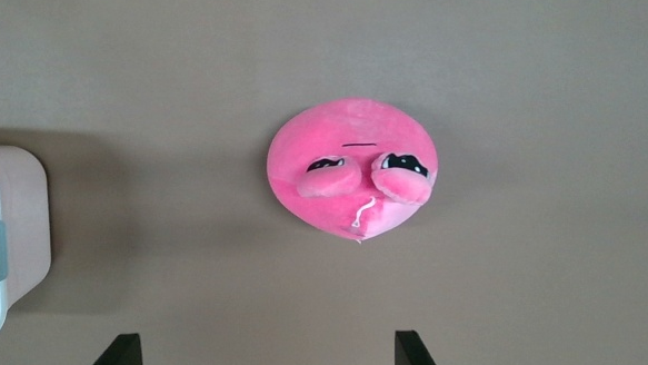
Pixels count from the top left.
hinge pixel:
Not in frame.
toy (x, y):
(x=352, y=170)
